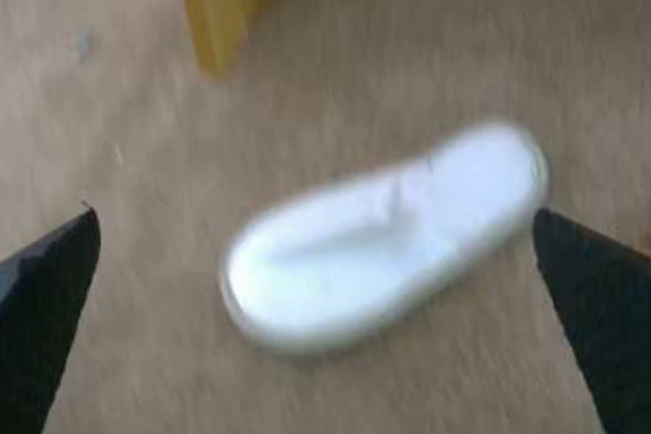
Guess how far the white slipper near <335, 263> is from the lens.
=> About 384 mm from the camera.
